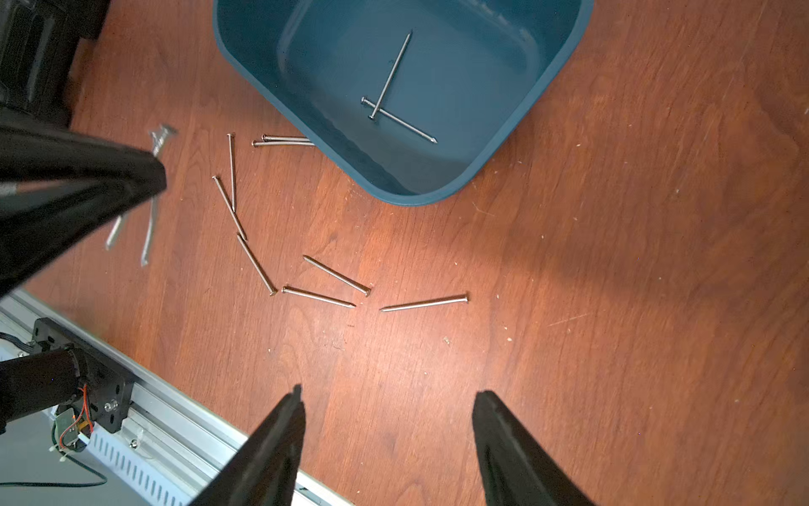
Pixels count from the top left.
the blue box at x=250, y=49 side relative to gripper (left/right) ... Left.
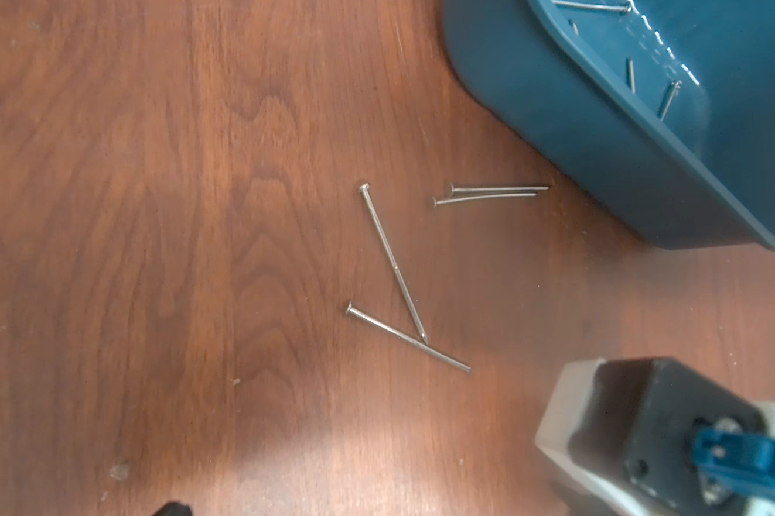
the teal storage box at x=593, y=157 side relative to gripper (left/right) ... Right.
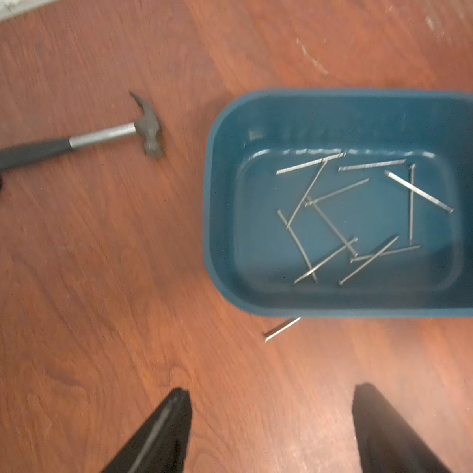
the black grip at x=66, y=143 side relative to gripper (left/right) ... Left.
